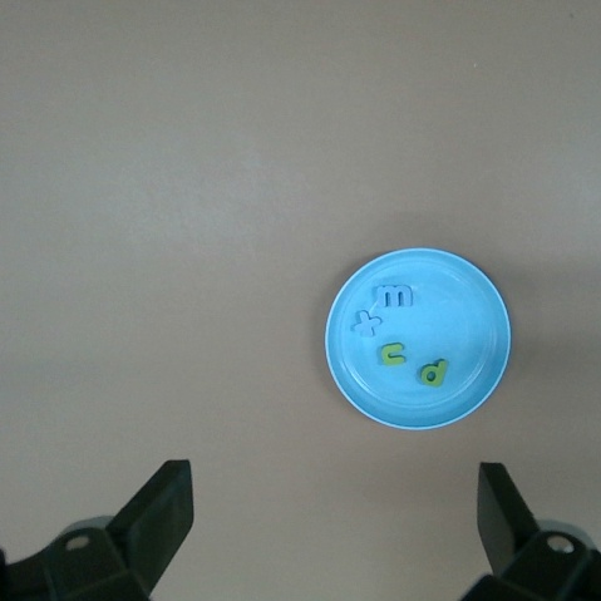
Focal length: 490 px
Q1. How much does the wrist need to advance for the fingertips to be even with the blue plate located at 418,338?
Options: 7.3in | 30.9in | 15.0in | 63.8in
A1. 15.0in

Q2. camera to the blue cross-shaped letter located at 368,323 distance pls
Options: 98.2in | 45.6in | 21.2in
A2. 21.2in

Q3. Looking at this wrist-camera photo, should the end effector go up or down to be pointed right at the blue cross-shaped letter located at 368,323?
Options: up | down
A3. up

Q4. gripper to the small green letter located at 388,351: go left or go right?
Options: right | left
A4. right

